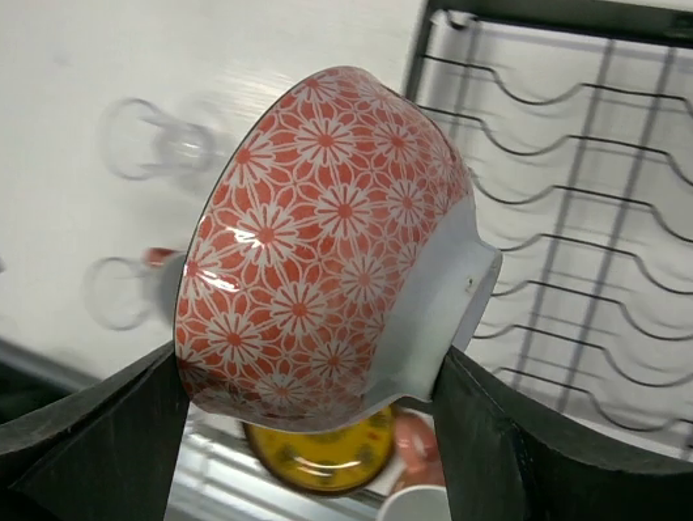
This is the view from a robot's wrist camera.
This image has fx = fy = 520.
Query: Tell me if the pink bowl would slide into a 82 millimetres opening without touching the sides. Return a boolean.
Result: True
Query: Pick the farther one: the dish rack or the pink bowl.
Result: The dish rack.
